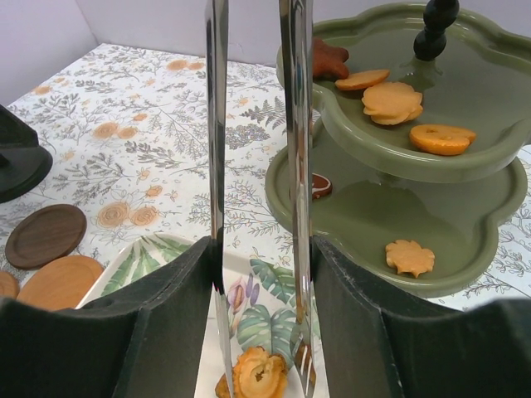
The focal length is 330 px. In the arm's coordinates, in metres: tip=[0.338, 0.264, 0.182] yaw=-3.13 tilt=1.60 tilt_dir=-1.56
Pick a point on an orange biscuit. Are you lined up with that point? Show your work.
Orange biscuit: pixel (260, 375)
Where the gripper would land, going straight down: (286, 352)
Error right in the image ≈ -0.018 m
Error up in the image ≈ -0.022 m
Image right, in the arm's axes = (cos(yaw), sin(yaw)) = (cos(-3.13), sin(-3.13)) = (-1.000, -0.012)
Image up, in the arm's axes = (-sin(yaw), cos(yaw)) = (0.012, -1.000)
Move = error right × image right + error up × image up = -0.018 × (-1.000, -0.012) + (-0.022) × (0.012, -1.000) = (0.018, 0.022) m
Goal = tip + move = (0.338, 0.264) + (0.018, 0.022) = (0.356, 0.286) m
Distance to move = √(0.018² + 0.022²) = 0.028 m
Lined up (within 0.02 m)? 0.028 ≥ 0.02, so no
